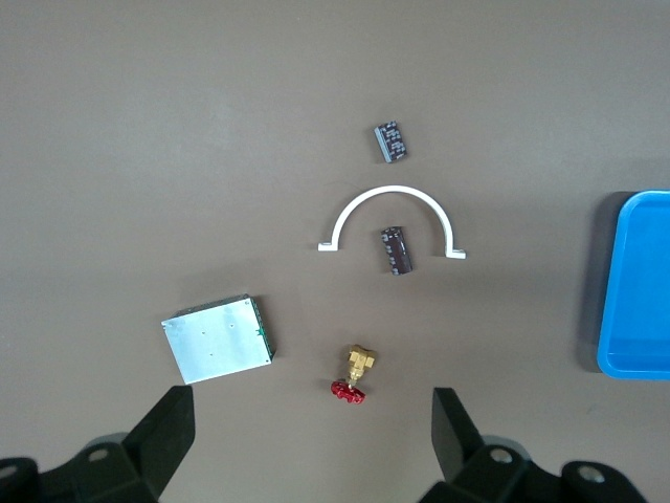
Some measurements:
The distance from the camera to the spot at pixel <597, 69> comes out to 52 cm.
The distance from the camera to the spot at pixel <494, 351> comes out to 60 cm.
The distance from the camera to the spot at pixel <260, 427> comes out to 63 cm.
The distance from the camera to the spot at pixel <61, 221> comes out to 57 cm.
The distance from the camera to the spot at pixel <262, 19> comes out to 51 cm.
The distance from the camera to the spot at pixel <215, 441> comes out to 63 cm.
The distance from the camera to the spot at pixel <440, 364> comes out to 60 cm.
